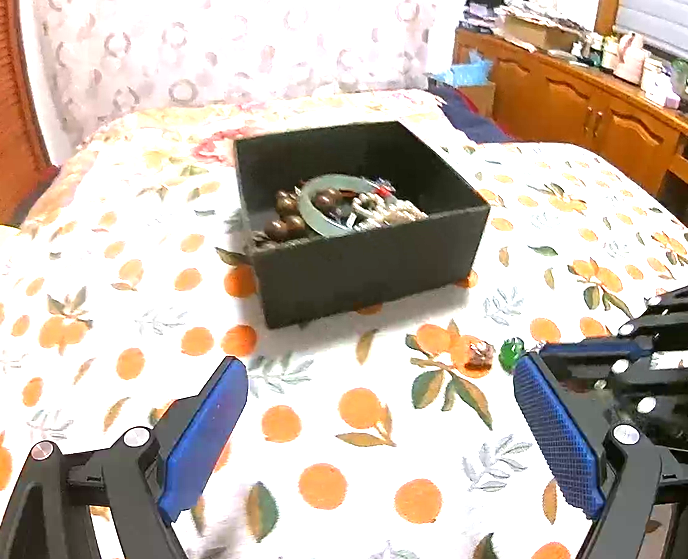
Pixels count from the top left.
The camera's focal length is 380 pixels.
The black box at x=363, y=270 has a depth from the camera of 0.189 m.
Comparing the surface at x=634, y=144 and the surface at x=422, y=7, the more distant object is the surface at x=422, y=7.
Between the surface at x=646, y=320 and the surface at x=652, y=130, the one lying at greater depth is the surface at x=652, y=130.
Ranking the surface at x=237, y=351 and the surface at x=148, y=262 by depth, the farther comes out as the surface at x=148, y=262.
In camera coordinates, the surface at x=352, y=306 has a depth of 0.208 m.
